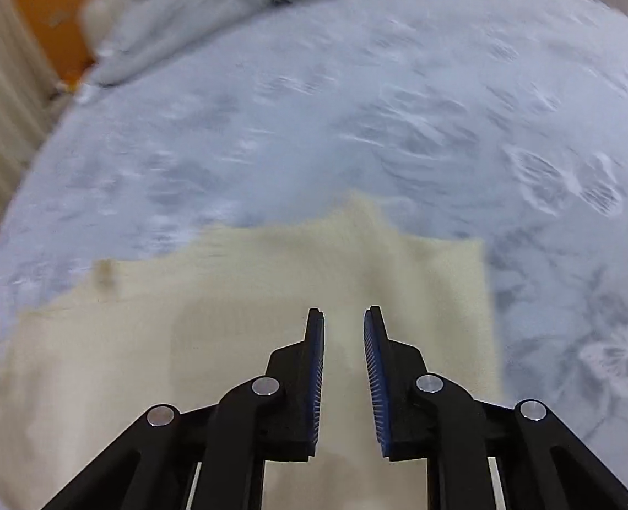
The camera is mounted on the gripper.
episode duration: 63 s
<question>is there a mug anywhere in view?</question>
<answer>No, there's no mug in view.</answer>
<question>distance from camera to the spot at (x=238, y=307)?</question>
<answer>24.9 cm.</answer>
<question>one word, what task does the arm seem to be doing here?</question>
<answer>Folding</answer>
<question>What's the camera's distance to the point at (x=111, y=397)?</question>
<answer>23.0 cm.</answer>
<question>Give the 3D distance separating the spot at (x=238, y=307) and the point at (x=405, y=114).</question>
<answer>26.2 cm.</answer>
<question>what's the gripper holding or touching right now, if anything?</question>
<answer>It doesn't seem to be holding anything, the jaws are open with a gap between them.</answer>
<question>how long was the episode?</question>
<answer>The episode was 63 s long.</answer>
